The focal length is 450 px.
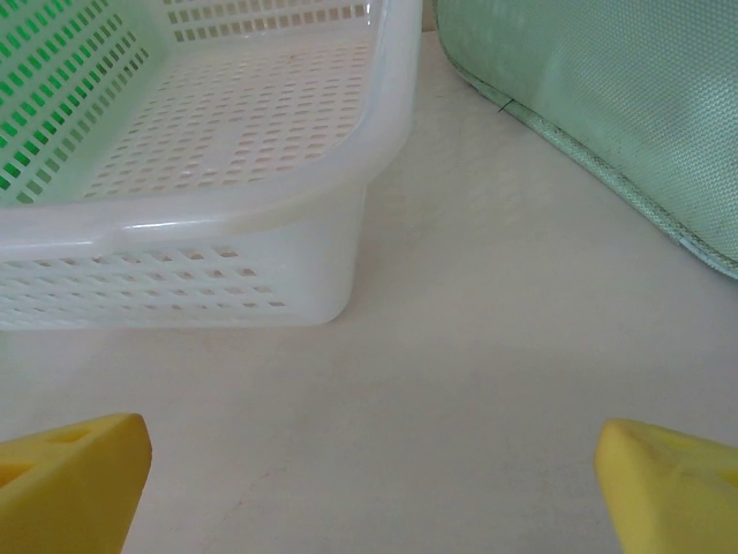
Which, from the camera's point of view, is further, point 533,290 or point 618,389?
point 533,290

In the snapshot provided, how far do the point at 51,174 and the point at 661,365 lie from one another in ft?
1.092

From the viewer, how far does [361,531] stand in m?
0.146

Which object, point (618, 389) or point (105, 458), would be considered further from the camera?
point (618, 389)

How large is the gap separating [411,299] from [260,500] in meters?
0.098

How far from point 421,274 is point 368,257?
28 millimetres

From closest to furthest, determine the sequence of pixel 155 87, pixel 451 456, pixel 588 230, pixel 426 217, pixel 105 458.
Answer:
pixel 105 458, pixel 451 456, pixel 588 230, pixel 426 217, pixel 155 87

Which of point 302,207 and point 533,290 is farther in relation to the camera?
point 533,290

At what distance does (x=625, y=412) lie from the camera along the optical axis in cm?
15.5

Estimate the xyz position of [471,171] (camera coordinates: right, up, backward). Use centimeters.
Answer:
(5.6, 5.7, -24.4)

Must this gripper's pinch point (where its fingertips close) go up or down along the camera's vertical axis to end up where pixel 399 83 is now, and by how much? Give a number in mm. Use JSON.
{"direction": "up", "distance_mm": 82}

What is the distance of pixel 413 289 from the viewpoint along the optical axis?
0.664 feet

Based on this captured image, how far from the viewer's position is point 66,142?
0.939 feet

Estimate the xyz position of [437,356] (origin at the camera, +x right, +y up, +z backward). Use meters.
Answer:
(0.028, -0.031, -0.181)

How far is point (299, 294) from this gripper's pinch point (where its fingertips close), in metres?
0.075

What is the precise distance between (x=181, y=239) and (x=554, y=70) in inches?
7.65

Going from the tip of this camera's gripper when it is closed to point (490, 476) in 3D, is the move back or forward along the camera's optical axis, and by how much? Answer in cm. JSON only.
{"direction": "forward", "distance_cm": 5.6}

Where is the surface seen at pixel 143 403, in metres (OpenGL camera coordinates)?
(-0.094, -0.053, -0.189)

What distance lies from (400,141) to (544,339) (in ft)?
0.361

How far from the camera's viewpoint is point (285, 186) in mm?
95

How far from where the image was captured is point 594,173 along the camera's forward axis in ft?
0.735

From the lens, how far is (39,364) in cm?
21.1

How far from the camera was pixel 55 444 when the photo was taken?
77 millimetres

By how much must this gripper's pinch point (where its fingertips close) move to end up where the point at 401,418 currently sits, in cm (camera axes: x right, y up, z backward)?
(1.2, -1.9, -7.3)

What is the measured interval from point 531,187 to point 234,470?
18.8cm

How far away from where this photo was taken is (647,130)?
180 mm

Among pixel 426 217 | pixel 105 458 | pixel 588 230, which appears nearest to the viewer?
pixel 105 458
